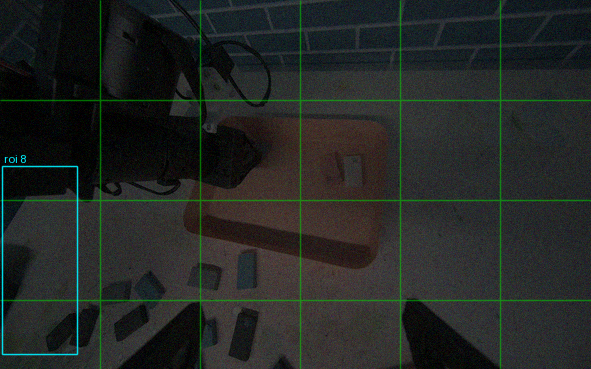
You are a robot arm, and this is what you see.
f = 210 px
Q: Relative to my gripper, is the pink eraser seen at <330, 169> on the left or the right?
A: right
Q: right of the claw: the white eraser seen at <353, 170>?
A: Yep.
